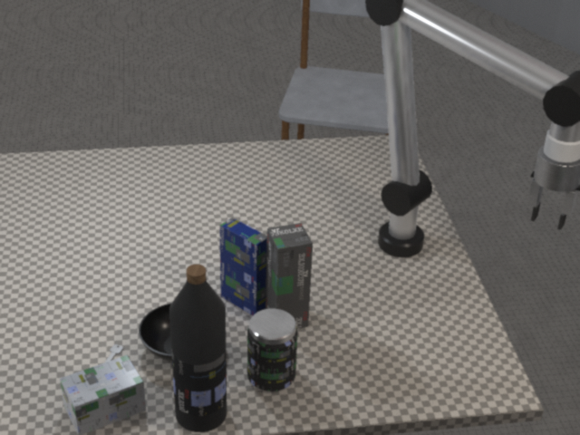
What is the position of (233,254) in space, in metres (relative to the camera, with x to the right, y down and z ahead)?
(-0.107, 0.069, 1.772)

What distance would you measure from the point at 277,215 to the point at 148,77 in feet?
8.800

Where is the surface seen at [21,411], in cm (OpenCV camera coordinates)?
(-45.6, 33.0, 160.0)

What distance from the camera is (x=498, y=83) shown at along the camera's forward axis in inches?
183.52

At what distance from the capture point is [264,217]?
6.856 ft

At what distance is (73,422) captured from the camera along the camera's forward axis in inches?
61.68

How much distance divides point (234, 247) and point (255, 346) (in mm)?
232

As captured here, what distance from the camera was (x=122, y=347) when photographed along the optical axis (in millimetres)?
1732

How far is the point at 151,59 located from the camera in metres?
4.769

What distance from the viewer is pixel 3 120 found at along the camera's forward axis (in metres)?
4.224

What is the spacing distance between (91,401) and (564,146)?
89.9 cm

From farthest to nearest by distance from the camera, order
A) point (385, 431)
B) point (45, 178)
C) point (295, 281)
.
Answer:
point (45, 178)
point (295, 281)
point (385, 431)

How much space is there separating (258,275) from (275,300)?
0.060 meters

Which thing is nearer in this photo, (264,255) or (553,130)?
(553,130)

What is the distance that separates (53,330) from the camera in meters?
1.768

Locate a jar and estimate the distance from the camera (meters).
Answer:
(272,350), 1.592 meters

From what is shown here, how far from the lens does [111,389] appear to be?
5.100ft

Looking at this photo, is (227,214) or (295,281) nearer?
(295,281)
